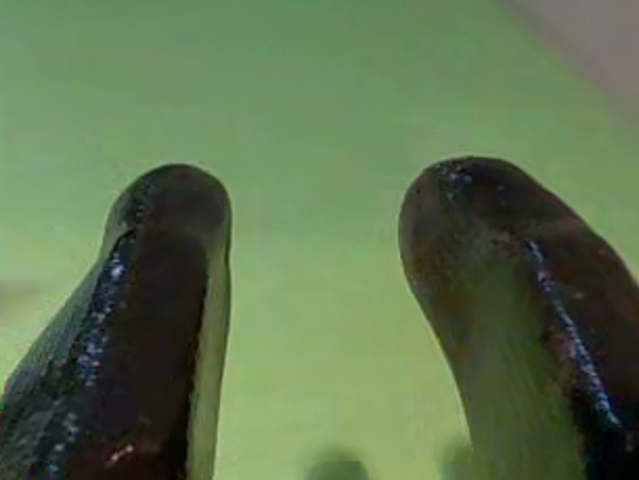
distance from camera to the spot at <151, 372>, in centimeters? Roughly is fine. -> Approximately 6 cm
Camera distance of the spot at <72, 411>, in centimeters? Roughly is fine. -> Approximately 6 cm
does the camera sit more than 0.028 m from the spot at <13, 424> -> Yes
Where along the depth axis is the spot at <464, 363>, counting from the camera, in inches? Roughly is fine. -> Approximately 3 in
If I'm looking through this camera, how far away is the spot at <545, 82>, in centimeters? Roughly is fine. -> Approximately 42 cm
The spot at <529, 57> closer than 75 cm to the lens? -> Yes
